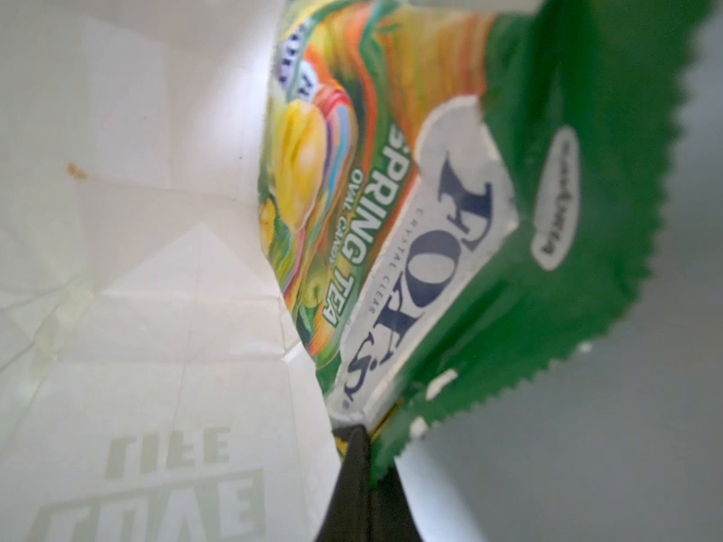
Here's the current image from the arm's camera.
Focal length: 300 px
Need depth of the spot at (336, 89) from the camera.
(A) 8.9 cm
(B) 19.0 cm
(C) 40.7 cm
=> A
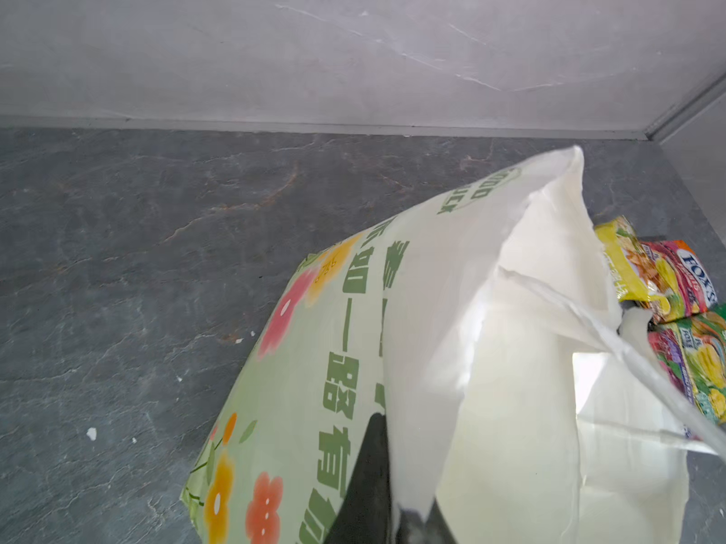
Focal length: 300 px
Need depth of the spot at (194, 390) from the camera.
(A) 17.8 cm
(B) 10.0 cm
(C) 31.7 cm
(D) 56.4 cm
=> C
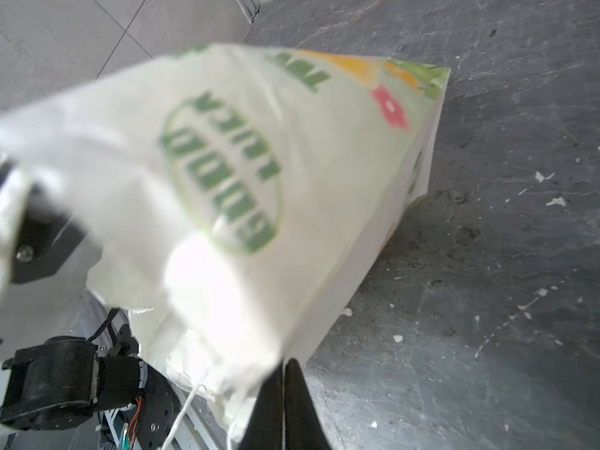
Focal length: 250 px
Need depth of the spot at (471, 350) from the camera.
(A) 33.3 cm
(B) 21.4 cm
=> B
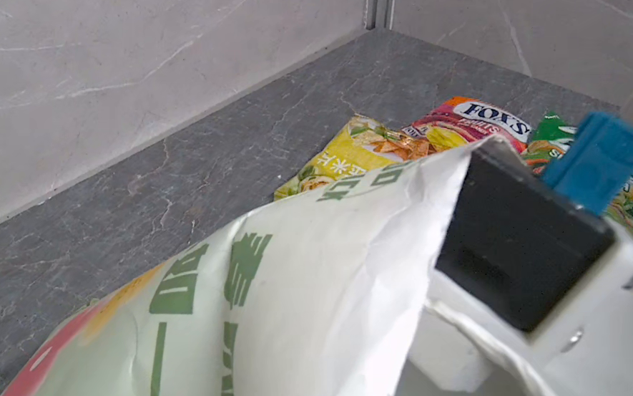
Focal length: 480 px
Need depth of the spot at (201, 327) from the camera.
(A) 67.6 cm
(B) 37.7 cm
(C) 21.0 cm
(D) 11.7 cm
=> D
